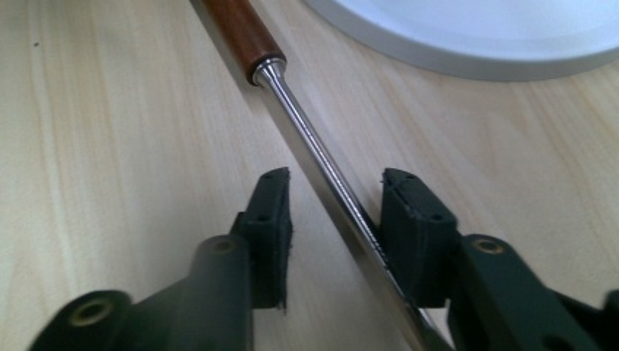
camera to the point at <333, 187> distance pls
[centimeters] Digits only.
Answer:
11.0
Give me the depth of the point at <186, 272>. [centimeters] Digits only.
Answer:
10.5
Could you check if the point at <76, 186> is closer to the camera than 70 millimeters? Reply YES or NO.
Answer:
NO
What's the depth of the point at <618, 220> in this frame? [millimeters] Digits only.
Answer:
109
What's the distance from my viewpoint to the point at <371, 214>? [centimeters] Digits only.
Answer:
11.0
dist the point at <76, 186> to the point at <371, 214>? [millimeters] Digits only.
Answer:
107
